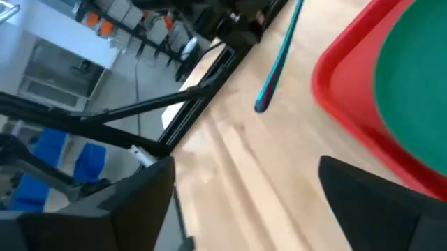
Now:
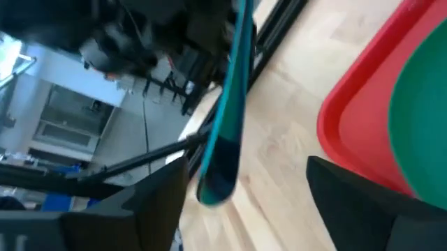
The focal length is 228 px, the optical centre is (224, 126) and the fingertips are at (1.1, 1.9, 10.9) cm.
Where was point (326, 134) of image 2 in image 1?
[319, 85]
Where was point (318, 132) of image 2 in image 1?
[313, 83]
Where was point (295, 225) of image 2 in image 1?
[282, 164]
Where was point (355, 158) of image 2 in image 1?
[345, 110]
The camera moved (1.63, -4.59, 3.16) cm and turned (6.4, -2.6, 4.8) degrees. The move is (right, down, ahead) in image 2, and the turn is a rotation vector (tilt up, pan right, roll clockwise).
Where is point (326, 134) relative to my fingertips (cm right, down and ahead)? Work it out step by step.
Same point in image 1: (319, 85)
Lens distortion: small
Without the rotation = (319, 85) rotated by (-6.4, 2.6, -4.8) degrees = (327, 102)
Shift in y = 102 - 134 = -32 px
Pixels from centre = 102 - 126 = -24 px
Depth = (focal length · move down - pixels from centre · move ahead) / shift = (228 · (-4.59) - (-24) · 3.16) / (-32) = (-1046.52 - (-75.84)) / (-32) = -970.68 / (-32) = 30.3 cm
Right of the camera ≈ 13.7 cm
Down from the camera ≈ 1.2 cm
Offset = (right, down, depth) - fingertips = (13.7, 1.2, 30.3) - (1.1, 1.9, 10.9) = (12.6, -0.7, 19.4) cm
Between the fingers? no
